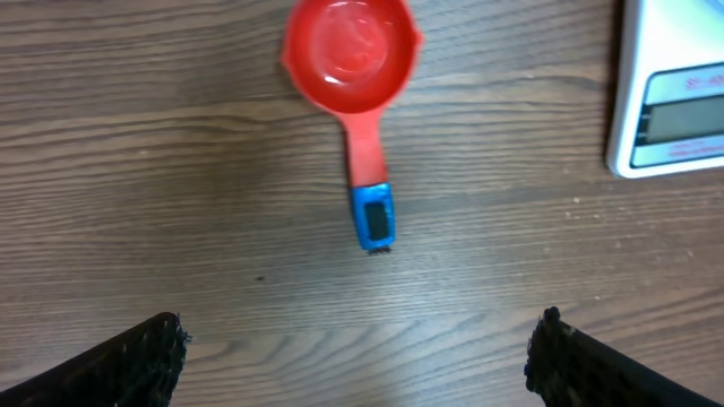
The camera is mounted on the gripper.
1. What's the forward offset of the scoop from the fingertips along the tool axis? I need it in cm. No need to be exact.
14
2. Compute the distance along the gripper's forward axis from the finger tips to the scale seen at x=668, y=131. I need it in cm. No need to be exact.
13
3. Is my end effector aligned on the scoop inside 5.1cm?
nope
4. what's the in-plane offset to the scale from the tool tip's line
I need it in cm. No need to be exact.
17 right, then 2 up
